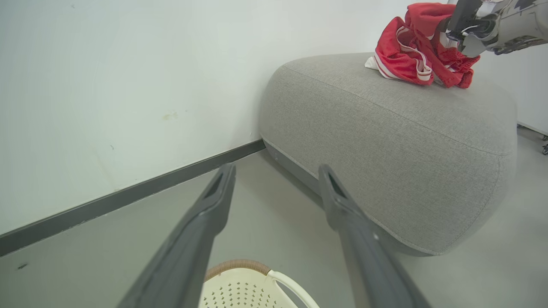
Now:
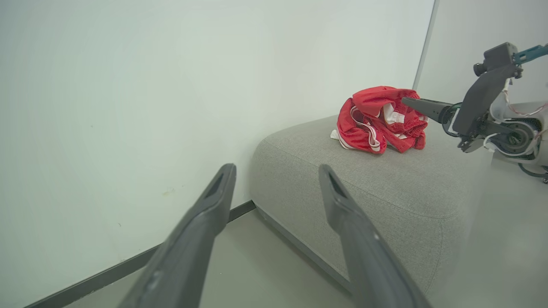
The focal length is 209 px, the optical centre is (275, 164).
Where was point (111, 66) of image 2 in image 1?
out of view
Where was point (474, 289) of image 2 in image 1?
[480, 242]
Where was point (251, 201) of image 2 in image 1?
[260, 139]
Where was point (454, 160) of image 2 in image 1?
[500, 103]
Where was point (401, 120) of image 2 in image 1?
[455, 47]
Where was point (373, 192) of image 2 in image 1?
[423, 123]
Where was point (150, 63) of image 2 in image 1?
out of view
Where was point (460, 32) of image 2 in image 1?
out of view
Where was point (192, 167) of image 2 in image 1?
[199, 89]
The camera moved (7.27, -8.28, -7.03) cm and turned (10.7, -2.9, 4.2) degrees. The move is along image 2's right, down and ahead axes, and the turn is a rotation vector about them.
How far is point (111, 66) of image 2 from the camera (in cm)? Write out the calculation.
Same point in image 1: out of view, so can't triangulate
Estimated depth ≈ 39.8 cm
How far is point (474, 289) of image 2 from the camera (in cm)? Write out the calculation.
Same point in image 1: (480, 242)
Lens distortion: too large to triangulate
Estimated depth ≈ 59.2 cm
